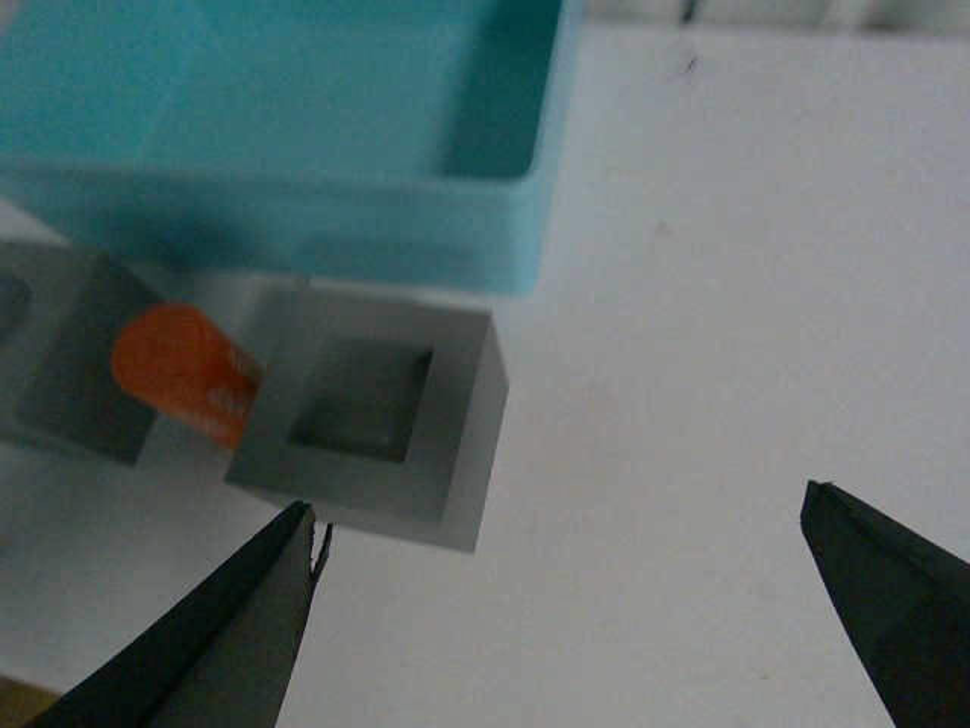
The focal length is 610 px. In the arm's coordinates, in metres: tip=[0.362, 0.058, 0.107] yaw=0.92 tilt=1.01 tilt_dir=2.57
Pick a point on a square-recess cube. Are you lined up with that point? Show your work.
Square-recess cube: pixel (467, 455)
Going straight down, the gripper lands at: (553, 618)
Error right in the image ≈ -0.030 m
Error up in the image ≈ 0.055 m
Image right, in the arm's axes = (cos(yaw), sin(yaw)) = (cos(0.92), sin(0.92)) = (0.606, 0.796)
Image up, in the arm's axes = (-sin(yaw), cos(yaw)) = (-0.796, 0.606)
Move = error right × image right + error up × image up = -0.030 × (0.606, 0.796) + 0.055 × (-0.796, 0.606) = (-0.062, 0.009) m
Target = tip + move = (0.362, 0.058) + (-0.062, 0.009) = (0.300, 0.067) m
Distance to move = √((-0.062)² + 0.009²) = 0.063 m
Lined up (within 0.02 m)? 0.063 ≥ 0.02, so no
